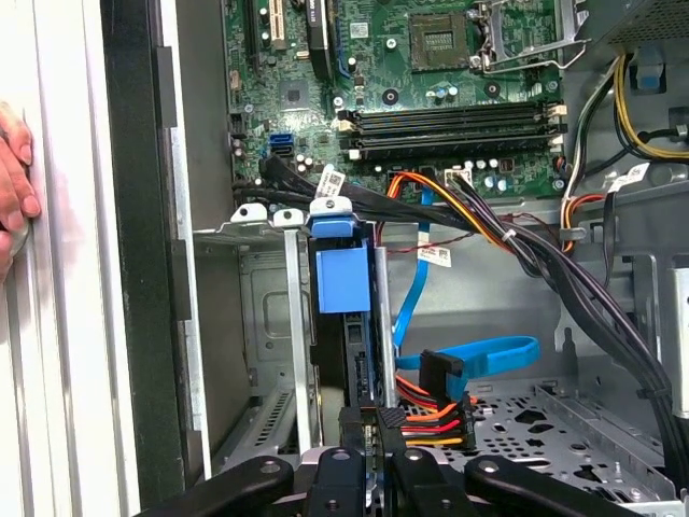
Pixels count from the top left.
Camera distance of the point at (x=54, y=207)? Roughly 0.347 m
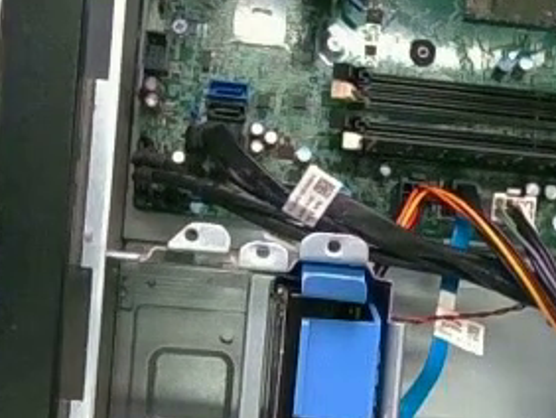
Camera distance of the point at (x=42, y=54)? Roughly 0.187 m
